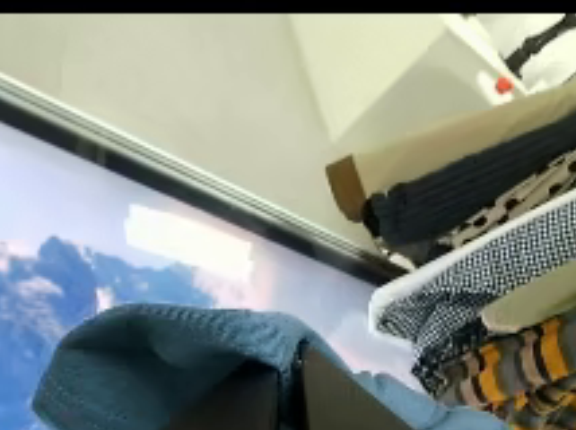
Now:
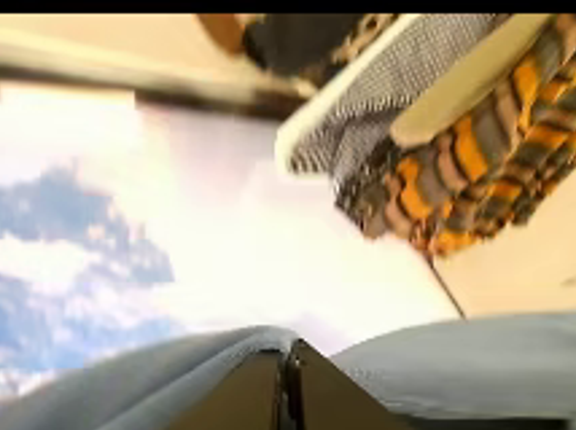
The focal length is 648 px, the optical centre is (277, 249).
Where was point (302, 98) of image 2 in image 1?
[403, 270]
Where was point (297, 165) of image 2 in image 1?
[385, 325]
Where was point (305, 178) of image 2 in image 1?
[390, 339]
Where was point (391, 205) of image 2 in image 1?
[466, 383]
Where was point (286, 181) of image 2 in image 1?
[372, 337]
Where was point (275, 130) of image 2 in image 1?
[372, 292]
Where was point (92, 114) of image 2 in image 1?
[221, 233]
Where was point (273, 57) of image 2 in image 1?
[385, 231]
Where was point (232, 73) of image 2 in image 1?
[345, 233]
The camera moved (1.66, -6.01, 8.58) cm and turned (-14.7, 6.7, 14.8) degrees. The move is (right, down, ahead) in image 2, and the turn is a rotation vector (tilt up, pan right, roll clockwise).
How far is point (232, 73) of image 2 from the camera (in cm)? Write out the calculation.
In image 1: (345, 233)
Lens distortion: small
Corrected for the turn = (345, 233) rotated by (14.7, -6.7, -14.8) degrees = (242, 56)
Parallax in y = 56 - 73 = -17 px
Pixels from centre = 56 - 249 = -193 px
Depth = (focal length · move down - pixels from centre · move ahead) / parallax = (648 · (-6.01) - (-193) · 8.58) / (-17) = (-3894.48 - (-1655.94)) / (-17) = -2238.54 / (-17) = 131.7 cm
